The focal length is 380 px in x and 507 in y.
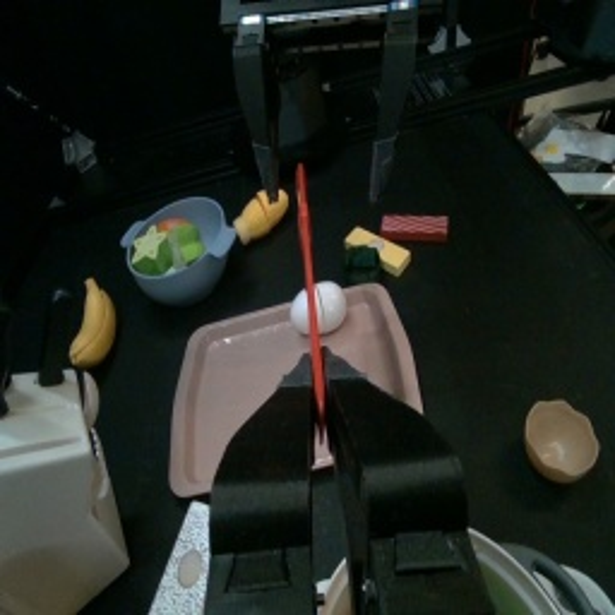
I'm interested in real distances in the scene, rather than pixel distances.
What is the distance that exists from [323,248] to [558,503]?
0.32m

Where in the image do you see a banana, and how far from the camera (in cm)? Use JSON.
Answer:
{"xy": [92, 320], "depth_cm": 45.7}

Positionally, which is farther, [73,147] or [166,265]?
[73,147]

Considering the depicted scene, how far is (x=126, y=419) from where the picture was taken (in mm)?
402

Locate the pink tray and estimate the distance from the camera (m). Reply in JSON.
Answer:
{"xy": [229, 385], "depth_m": 0.389}

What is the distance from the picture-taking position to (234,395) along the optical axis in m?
0.38

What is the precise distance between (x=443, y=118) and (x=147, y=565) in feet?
2.07

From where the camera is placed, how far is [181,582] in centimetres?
28.9

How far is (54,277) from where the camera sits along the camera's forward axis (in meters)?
0.59

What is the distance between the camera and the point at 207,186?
0.67 m

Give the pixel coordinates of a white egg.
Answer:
(320, 306)

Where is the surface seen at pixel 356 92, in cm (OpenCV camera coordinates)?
(9.4, -31.6, 72.6)

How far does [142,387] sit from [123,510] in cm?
10.8

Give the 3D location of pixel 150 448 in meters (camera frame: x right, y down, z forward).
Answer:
(-0.158, 0.104, 0.375)

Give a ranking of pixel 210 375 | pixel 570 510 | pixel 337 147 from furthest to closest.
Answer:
pixel 337 147 → pixel 210 375 → pixel 570 510

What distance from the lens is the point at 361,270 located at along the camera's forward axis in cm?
43.7

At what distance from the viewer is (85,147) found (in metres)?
0.81

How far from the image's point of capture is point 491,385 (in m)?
0.33

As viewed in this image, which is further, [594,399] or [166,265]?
[166,265]

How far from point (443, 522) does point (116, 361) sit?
462 mm
